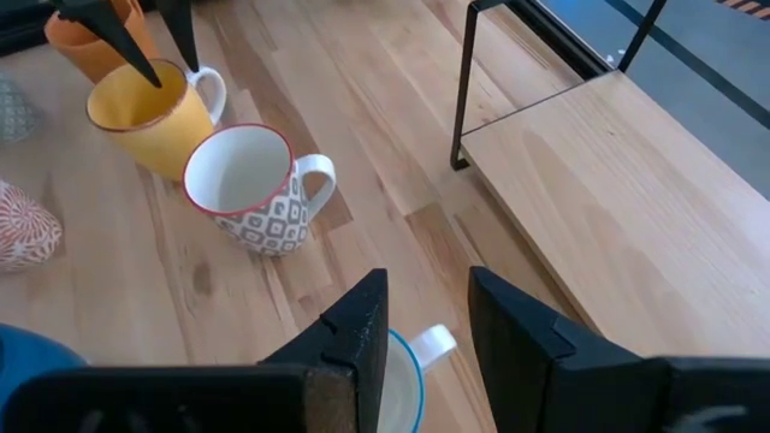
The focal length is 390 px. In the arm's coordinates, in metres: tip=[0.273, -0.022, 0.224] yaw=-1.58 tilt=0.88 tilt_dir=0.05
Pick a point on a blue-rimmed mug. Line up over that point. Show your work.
Blue-rimmed mug: pixel (415, 355)
Spot straight below the gripper: (427, 366)
Offset right in the image ≈ -0.006 m
Offset up in the image ≈ 0.006 m
Image right, in the arm's axes = (cos(yaw), sin(yaw)) = (cos(-1.58), sin(-1.58)) = (-0.009, -1.000)
Image up, in the arm's axes = (-sin(yaw), cos(yaw)) = (1.000, -0.009)
Move = offset right * image right + offset up * image up = -0.006 * (-0.009, -1.000) + 0.006 * (1.000, -0.009) = (0.006, 0.006) m
New position = tip + move = (0.273, -0.022) + (0.006, 0.006) = (0.279, -0.016) m
Length of the move = sqrt(0.006^2 + 0.006^2) = 0.008 m
Lined up already (within 0.02 m)? 0.008 < 0.02, so yes
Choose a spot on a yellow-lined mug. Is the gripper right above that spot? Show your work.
Yellow-lined mug: pixel (157, 120)
Spot straight below the gripper: (427, 366)
Offset right in the image ≈ -0.217 m
Offset up in the image ≈ 0.191 m
Image right, in the arm's axes = (cos(yaw), sin(yaw)) = (cos(-1.58), sin(-1.58)) = (-0.009, -1.000)
Image up, in the arm's axes = (-sin(yaw), cos(yaw)) = (1.000, -0.009)
Move = offset right * image right + offset up * image up = -0.217 * (-0.009, -1.000) + 0.191 * (1.000, -0.009) = (0.193, 0.215) m
New position = tip + move = (0.273, -0.022) + (0.193, 0.215) = (0.466, 0.193) m
Length of the move = sqrt(0.193^2 + 0.215^2) = 0.289 m
Lined up (within 0.02 m)? 0.289 >= 0.02, so no
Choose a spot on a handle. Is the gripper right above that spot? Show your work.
Handle: pixel (314, 162)
Spot straight below the gripper: (427, 366)
Offset right in the image ≈ -0.080 m
Offset up in the image ≈ 0.148 m
Image right, in the arm's axes = (cos(yaw), sin(yaw)) = (cos(-1.58), sin(-1.58)) = (-0.009, -1.000)
Image up, in the arm's axes = (-sin(yaw), cos(yaw)) = (1.000, -0.009)
Move = offset right * image right + offset up * image up = -0.080 * (-0.009, -1.000) + 0.148 * (1.000, -0.009) = (0.149, 0.079) m
New position = tip + move = (0.273, -0.022) + (0.149, 0.079) = (0.422, 0.057) m
Length of the move = sqrt(0.149^2 + 0.079^2) = 0.169 m
Lined up (within 0.02 m)? 0.169 >= 0.02, so no
